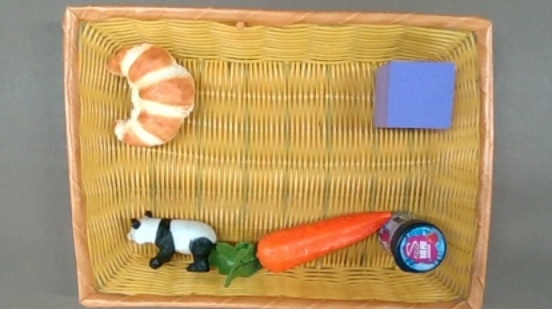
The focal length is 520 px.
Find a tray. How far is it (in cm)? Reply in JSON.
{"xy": [80, 139], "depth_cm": 49.0}
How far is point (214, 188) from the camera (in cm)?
54.7
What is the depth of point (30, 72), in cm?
53.6
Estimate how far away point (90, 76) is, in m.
0.496
